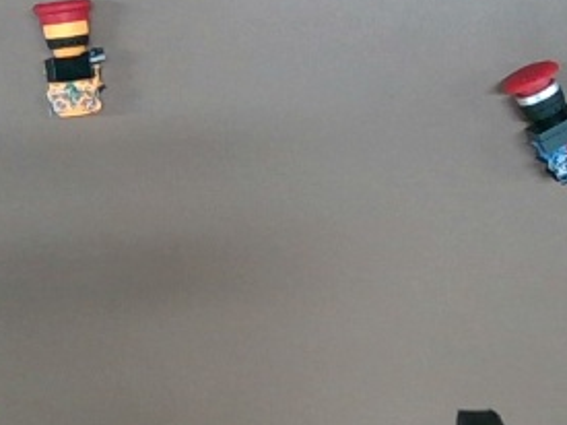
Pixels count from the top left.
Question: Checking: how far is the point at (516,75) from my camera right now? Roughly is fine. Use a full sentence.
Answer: The picture puts the point at (516,75) at a depth of 54 cm.

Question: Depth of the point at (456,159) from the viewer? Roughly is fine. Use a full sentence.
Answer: The distance from the camera to the point at (456,159) is 56 cm.

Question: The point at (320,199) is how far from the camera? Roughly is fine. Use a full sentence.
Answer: In camera coordinates, the point at (320,199) has a depth of 57 cm.

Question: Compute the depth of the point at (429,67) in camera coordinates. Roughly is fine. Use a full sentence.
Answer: The point at (429,67) has a depth from the camera of 54 cm.

